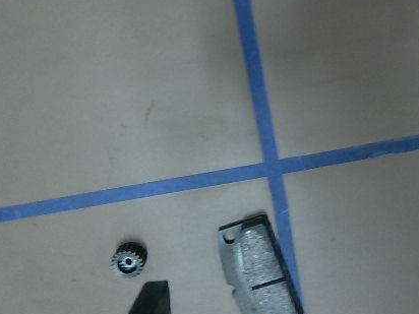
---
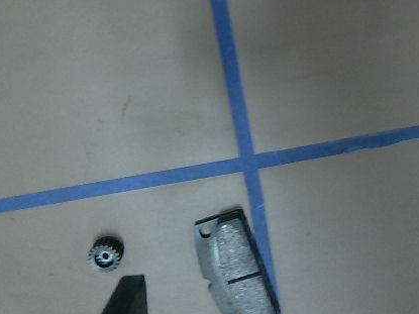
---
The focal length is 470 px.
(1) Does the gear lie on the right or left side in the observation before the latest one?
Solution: left
